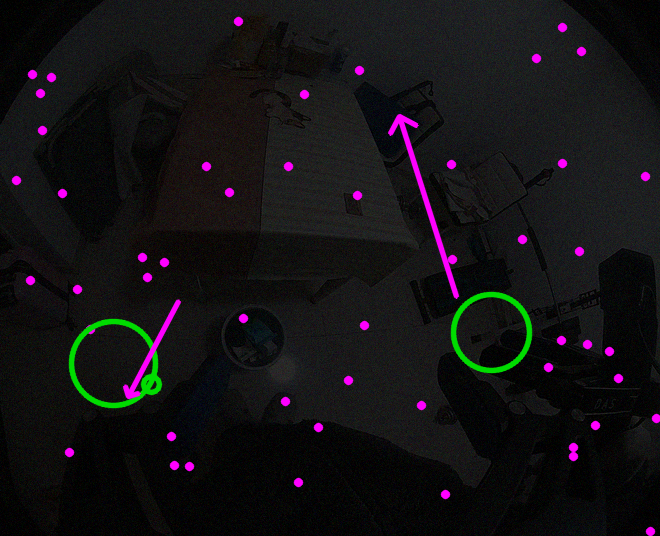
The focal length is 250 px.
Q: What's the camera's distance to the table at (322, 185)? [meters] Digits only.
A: 0.654
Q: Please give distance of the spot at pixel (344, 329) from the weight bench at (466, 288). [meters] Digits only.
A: 0.959
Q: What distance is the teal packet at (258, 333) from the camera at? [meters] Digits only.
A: 0.874
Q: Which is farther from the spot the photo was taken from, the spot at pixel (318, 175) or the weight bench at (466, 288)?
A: weight bench at (466, 288)
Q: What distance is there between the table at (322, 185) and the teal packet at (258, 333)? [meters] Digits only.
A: 0.553
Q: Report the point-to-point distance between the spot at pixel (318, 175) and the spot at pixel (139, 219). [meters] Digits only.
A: 1.080
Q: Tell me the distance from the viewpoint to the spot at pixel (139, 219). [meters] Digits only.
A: 1.050
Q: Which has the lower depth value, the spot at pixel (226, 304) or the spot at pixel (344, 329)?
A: spot at pixel (226, 304)
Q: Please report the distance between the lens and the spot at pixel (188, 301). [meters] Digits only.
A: 1.041
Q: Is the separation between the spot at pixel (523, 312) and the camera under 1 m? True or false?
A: false
